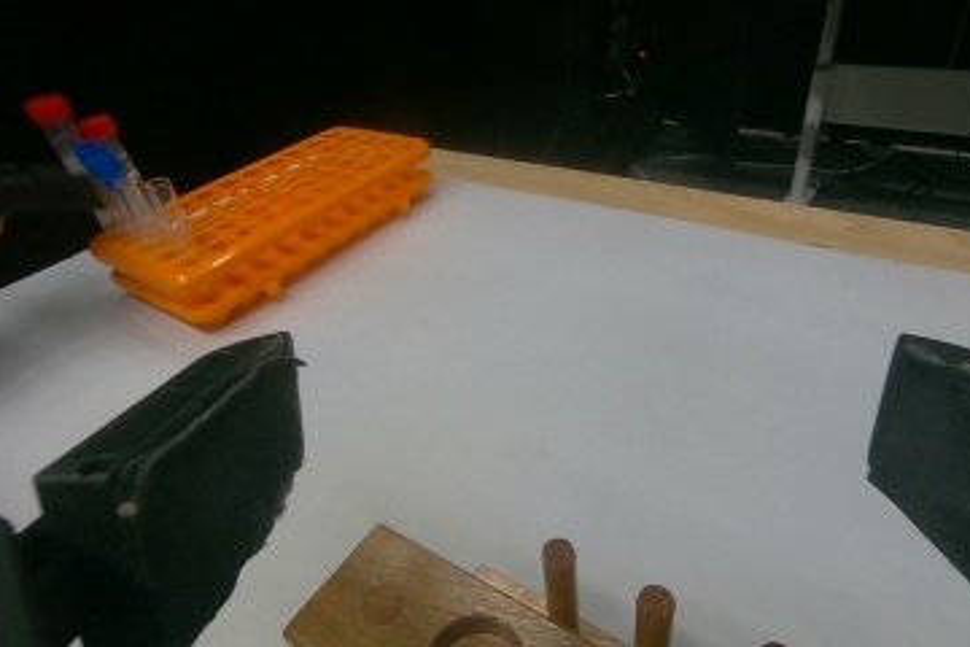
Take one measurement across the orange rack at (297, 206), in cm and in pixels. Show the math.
Physical span ≈ 24.3 cm
Edge pixels: (131, 293), (427, 155)
Span in pixels = √((427 - 131)² + (293 - 155)²) = 327 px
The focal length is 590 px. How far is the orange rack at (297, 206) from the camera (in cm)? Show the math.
Distance from the camera = focal length · physical span / span in pixels = 590 · 24.3 / 327 = 43.8 cm
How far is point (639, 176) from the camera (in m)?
1.939
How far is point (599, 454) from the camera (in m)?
0.279
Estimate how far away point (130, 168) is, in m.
0.366
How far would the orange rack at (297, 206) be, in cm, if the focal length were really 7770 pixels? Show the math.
Distance from the camera = focal length · physical span / span in pixels = 7770 · 24.3 / 327 = 577.4 cm
